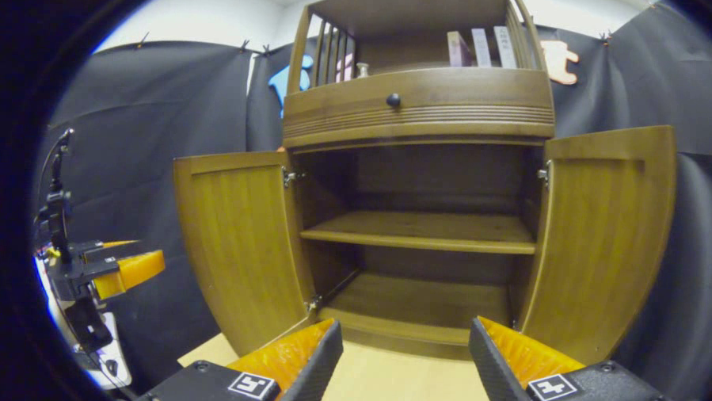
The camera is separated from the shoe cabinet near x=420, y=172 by 33 inches.
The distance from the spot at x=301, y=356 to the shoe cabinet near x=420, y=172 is 31 inches.
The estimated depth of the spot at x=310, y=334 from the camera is 5 inches.
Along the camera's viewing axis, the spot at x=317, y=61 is 26 inches out.
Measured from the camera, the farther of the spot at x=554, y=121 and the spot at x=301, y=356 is the spot at x=554, y=121.
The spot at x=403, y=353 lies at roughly 22 inches from the camera.
